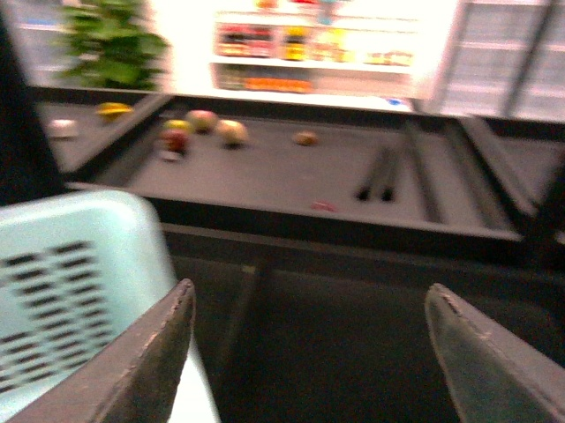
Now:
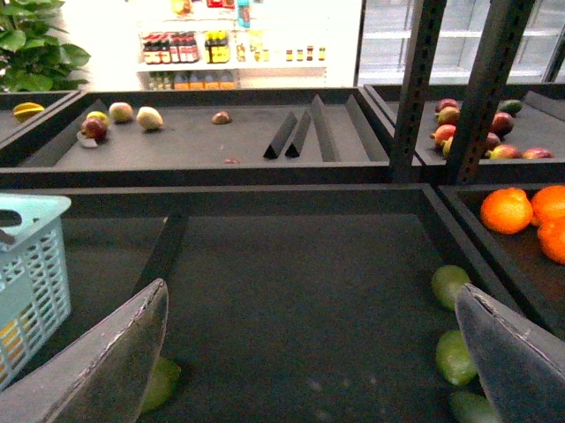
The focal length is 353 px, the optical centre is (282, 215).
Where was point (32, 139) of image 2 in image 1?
[115, 147]
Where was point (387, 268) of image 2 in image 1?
hidden
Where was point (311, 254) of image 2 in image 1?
[417, 348]
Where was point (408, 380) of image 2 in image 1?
out of view
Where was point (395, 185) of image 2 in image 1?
[523, 270]
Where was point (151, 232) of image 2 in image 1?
[234, 285]
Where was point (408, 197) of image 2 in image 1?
[539, 288]
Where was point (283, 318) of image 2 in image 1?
out of view
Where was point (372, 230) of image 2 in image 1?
hidden
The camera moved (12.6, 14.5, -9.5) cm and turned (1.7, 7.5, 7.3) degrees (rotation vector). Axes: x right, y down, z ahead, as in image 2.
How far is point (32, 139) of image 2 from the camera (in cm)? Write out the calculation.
In image 1: (115, 147)
Lens distortion: small
Corrected for the turn = (115, 147) rotated by (-1.7, -7.5, -7.3) degrees = (48, 179)
Shift in y = 179 - 139 = 40 px
Pixels from centre = 179 - 215 = -36 px
Depth = (focal length * move down - pixels from centre * move ahead) / shift = (353 * 14.5 - (-36) * (-9.5)) / 40 = (5118.5 - 342) / 40 = 4776.5 / 40 = 119.4 cm
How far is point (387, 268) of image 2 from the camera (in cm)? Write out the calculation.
In image 1: hidden, so can't triangulate
Estimated depth ≈ 69.3 cm
